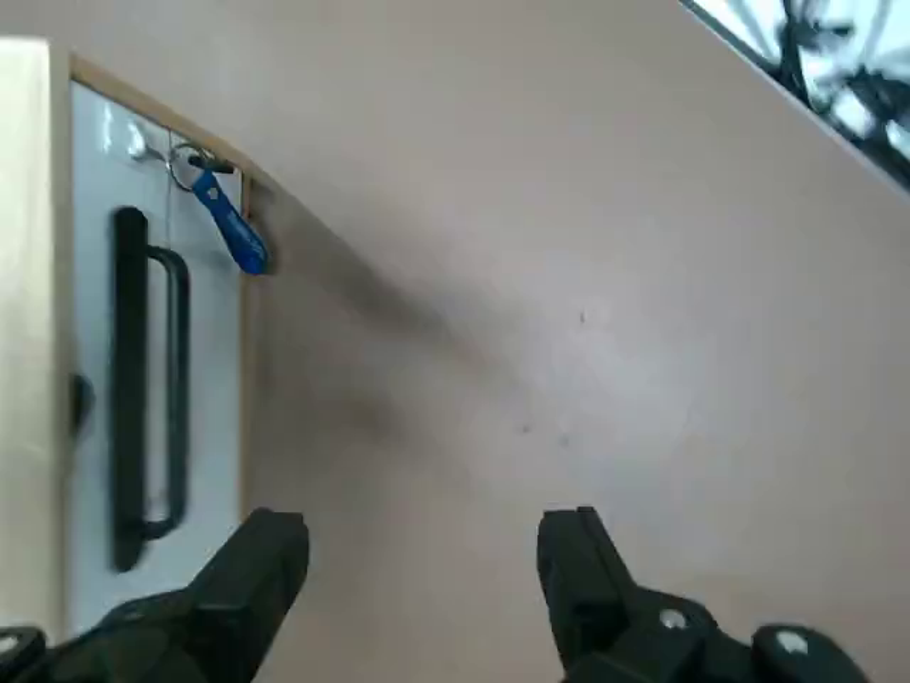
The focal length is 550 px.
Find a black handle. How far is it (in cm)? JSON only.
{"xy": [131, 530], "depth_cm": 31.5}
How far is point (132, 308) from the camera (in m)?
0.306
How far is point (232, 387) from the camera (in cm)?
44.9
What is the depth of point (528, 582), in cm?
46.4
